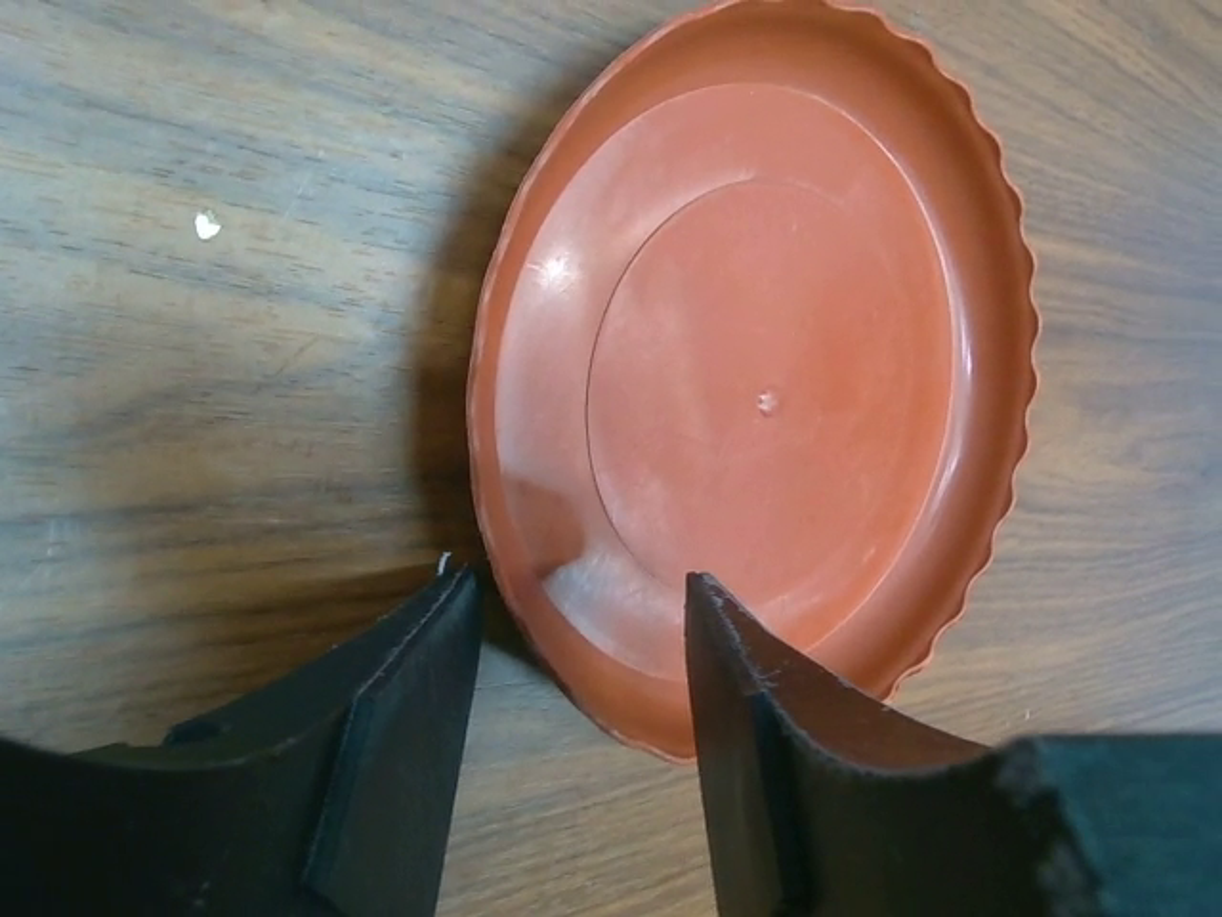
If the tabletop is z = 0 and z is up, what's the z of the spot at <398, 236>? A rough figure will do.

Its height is 0 centimeters.

